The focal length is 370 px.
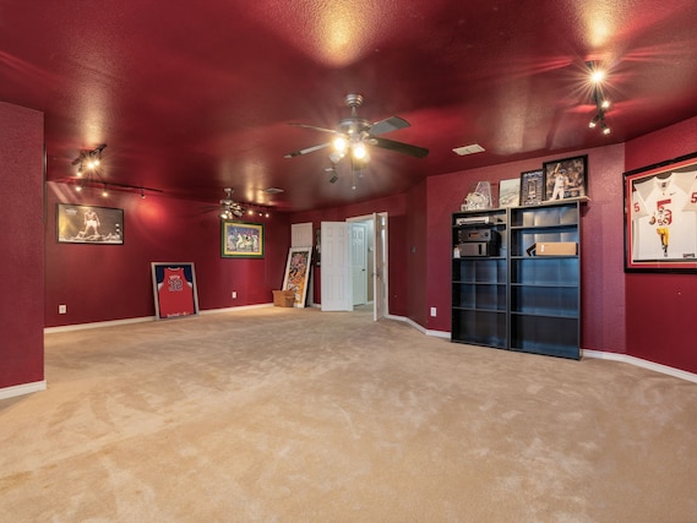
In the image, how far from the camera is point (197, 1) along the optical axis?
1.90 metres

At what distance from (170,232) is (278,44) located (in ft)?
19.9

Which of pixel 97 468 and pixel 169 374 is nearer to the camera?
pixel 97 468

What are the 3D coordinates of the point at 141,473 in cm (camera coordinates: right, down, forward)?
(-109, 112, 199)

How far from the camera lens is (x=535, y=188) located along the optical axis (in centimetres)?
448

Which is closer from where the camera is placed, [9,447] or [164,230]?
[9,447]

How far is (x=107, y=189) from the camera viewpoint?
6408 millimetres

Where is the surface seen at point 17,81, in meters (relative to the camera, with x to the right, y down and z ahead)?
(-2.40, -1.31, 2.76)

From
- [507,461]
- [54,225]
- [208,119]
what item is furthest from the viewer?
[54,225]

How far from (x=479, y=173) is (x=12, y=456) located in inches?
205

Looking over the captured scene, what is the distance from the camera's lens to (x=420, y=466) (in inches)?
78.9

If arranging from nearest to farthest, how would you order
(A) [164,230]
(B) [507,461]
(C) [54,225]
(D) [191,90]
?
(B) [507,461]
(D) [191,90]
(C) [54,225]
(A) [164,230]

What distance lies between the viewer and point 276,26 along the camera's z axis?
208cm

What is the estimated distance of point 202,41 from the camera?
7.33ft

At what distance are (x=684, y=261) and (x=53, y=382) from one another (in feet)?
19.5

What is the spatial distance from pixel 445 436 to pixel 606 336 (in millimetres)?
2899

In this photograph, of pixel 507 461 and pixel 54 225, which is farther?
pixel 54 225

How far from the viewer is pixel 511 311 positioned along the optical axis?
4.48 meters

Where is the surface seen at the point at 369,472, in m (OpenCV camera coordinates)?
(0.11, 1.12, 1.96)

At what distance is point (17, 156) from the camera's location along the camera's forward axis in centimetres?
321

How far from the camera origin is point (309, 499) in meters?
1.74

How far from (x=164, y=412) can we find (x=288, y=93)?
2.58 meters

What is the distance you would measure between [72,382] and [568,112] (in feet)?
16.7
